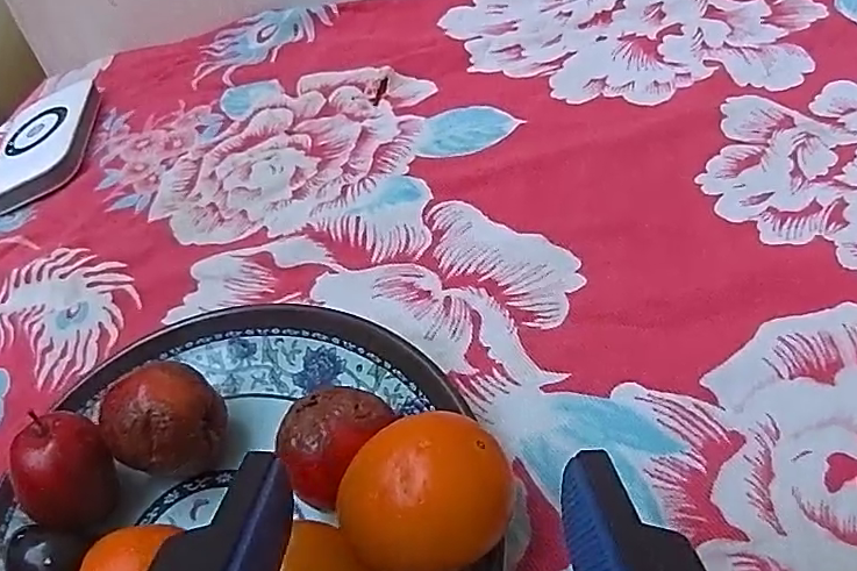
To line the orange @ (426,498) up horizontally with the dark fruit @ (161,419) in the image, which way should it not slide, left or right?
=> right
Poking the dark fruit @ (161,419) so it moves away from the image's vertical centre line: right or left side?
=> right
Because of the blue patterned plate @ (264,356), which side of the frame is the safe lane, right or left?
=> right
